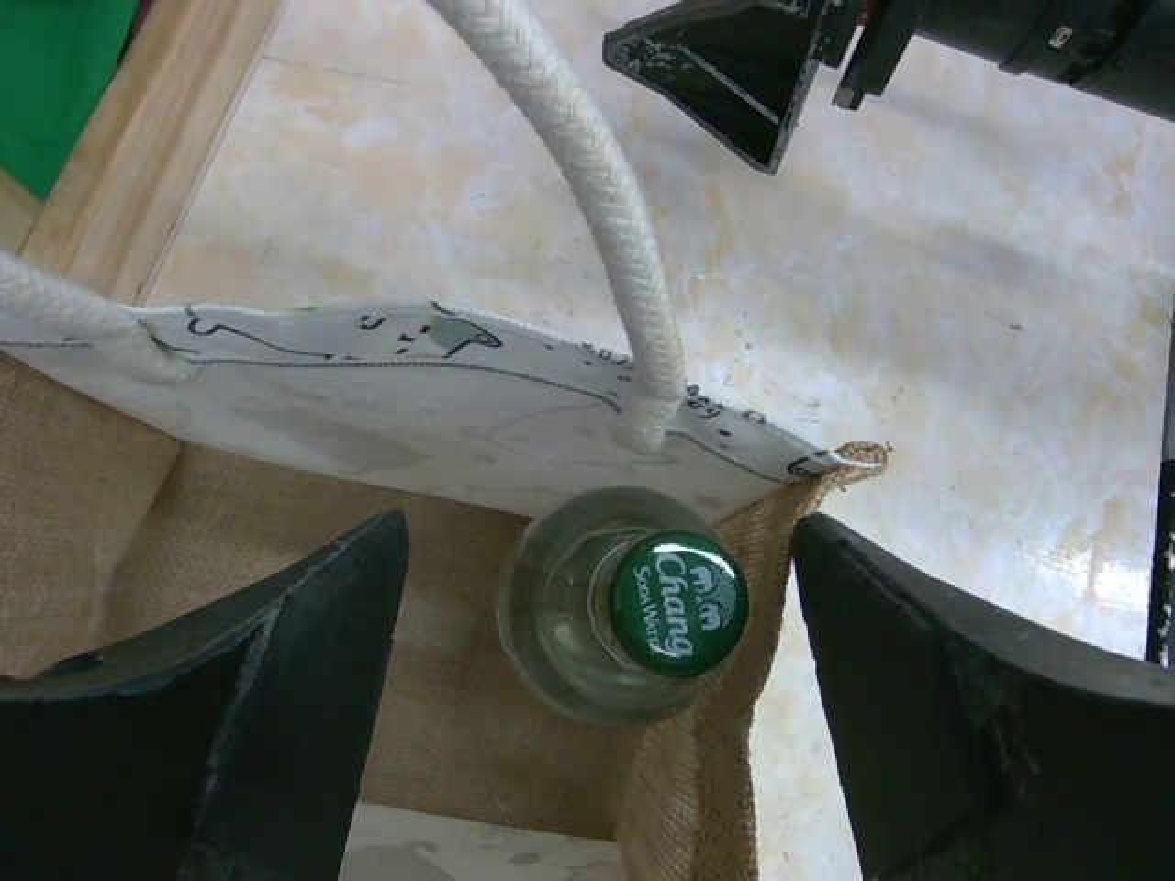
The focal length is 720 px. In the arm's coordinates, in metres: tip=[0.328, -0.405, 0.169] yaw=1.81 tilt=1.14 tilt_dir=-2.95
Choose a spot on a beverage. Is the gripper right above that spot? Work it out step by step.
Beverage: pixel (676, 599)
Spot straight below the gripper: (593, 547)
Error right in the picture ≈ 0.013 m
Error up in the picture ≈ -0.014 m
Picture right, in the arm's axes = (cos(yaw), sin(yaw)) = (cos(1.81), sin(1.81)) = (-0.237, 0.972)
Picture up, in the arm's axes = (-sin(yaw), cos(yaw)) = (-0.972, -0.237)
Move = error right × picture right + error up × picture up = 0.013 × (-0.237, 0.972) + (-0.014) × (-0.972, -0.237) = (0.011, 0.016) m
Target = tip + move = (0.328, -0.405) + (0.011, 0.016) = (0.339, -0.389) m
Distance to move = √(0.011² + 0.016²) = 0.019 m
Lined up (within 0.02 m)? 0.019 < 0.02, so yes
